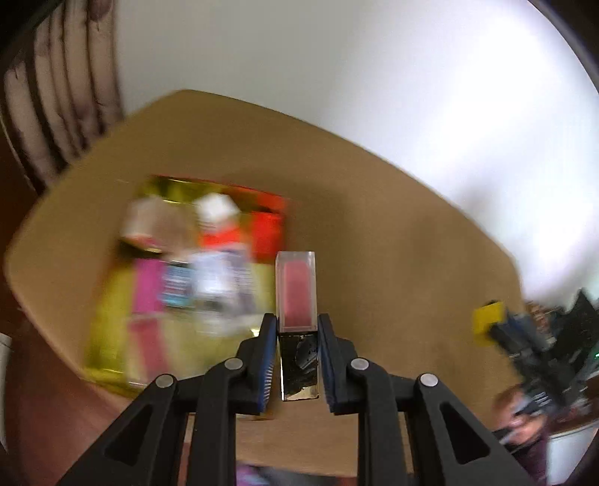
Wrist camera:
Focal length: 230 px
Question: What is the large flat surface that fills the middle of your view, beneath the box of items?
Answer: a tabletop

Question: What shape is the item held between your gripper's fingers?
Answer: It is a long, narrow shape with straight sides, like a slim rectangular block.

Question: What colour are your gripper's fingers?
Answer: black

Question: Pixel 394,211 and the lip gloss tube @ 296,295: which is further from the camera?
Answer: Pixel 394,211

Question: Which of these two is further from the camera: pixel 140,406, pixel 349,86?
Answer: Pixel 349,86

